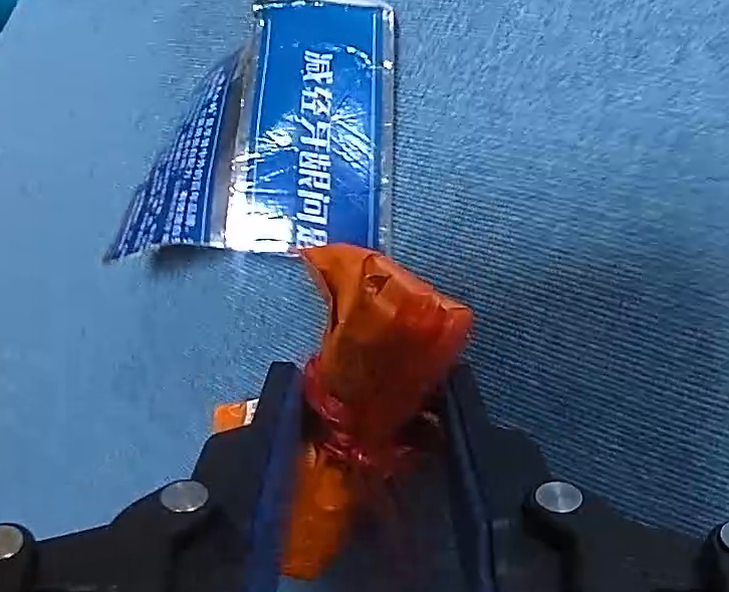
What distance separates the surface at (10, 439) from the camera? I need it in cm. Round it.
24 cm
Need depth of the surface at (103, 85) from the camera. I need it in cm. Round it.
23 cm
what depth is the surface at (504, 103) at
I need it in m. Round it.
0.13 m
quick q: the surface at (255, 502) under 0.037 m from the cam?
nope
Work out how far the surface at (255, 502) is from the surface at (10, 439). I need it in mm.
214 mm
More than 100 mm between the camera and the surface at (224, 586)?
nope
